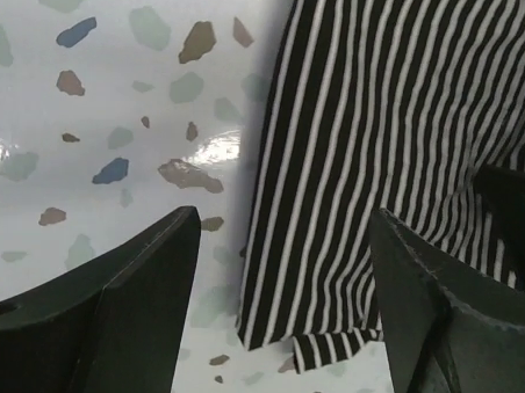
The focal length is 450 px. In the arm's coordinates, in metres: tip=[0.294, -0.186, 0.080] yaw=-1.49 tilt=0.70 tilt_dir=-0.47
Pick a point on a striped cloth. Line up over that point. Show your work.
Striped cloth: pixel (431, 65)
Going straight down, the gripper lands at: (226, 158)
Gap right in the image ≈ 0.105 m
Gap up in the image ≈ 0.041 m
Image right, in the arm's axes = (cos(yaw), sin(yaw)) = (cos(-1.49), sin(-1.49)) = (0.081, -0.997)
Image up, in the arm's axes = (-sin(yaw), cos(yaw)) = (0.997, 0.081)
Move = gap right * image right + gap up * image up = 0.105 * (0.081, -0.997) + 0.041 * (0.997, 0.081) = (0.049, -0.101) m
New position = tip + move = (0.294, -0.186) + (0.049, -0.101) = (0.343, -0.287) m
Length of the move = sqrt(0.049^2 + (-0.101)^2) = 0.112 m
Lined up to begin with (within 0.02 m)? 0.112 >= 0.02, so no
